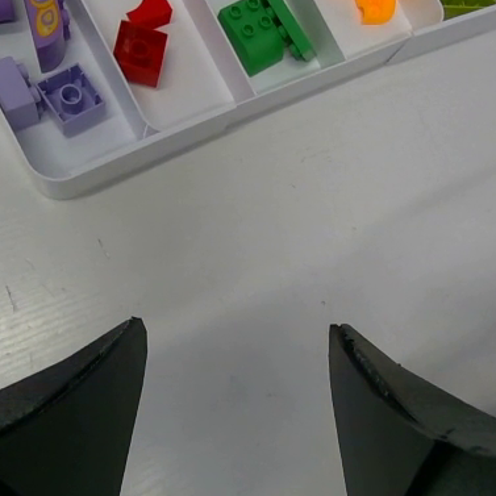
<question>Could the fingertips reach the white tray at (207, 92) only by traveling more than 0.53 m in a straight line?</question>
<answer>No</answer>
<question>Please determine whether the red lego at (140, 46) is within 0.62 m of the gripper's fingertips in straight-line distance.</question>
<answer>Yes</answer>
